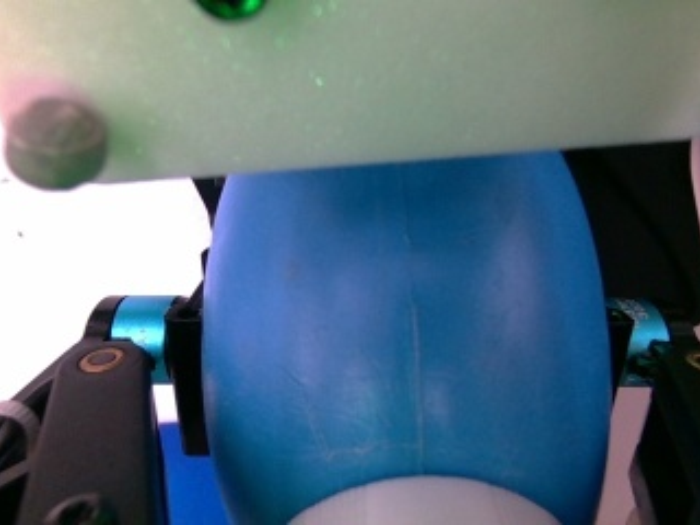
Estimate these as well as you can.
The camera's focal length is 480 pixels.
camera range to the spot at (x=405, y=377) - 6.2 cm
foreground pick, the spot at (x=451, y=340) vs the spot at (x=613, y=270) - the spot at (x=451, y=340)
the spot at (x=515, y=162) range from camera - 6.9 cm
the spot at (x=18, y=480) z-depth - 5.9 cm
